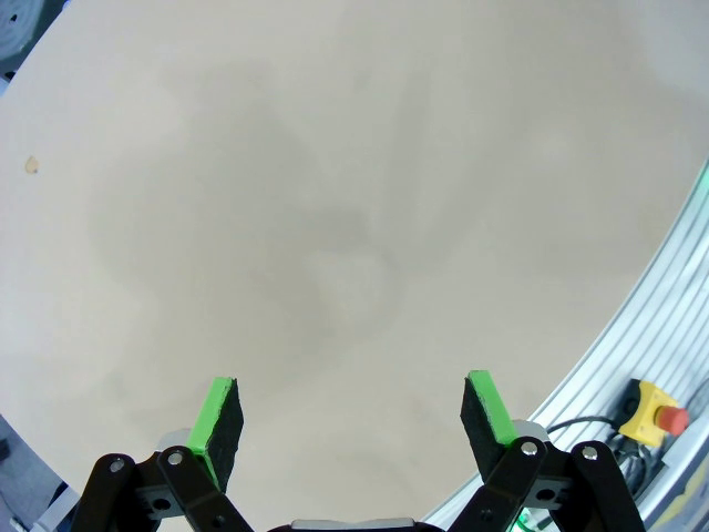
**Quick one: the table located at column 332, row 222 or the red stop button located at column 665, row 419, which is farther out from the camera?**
The red stop button

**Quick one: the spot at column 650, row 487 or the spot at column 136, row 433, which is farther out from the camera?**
The spot at column 650, row 487

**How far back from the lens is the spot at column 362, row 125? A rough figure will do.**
289 mm

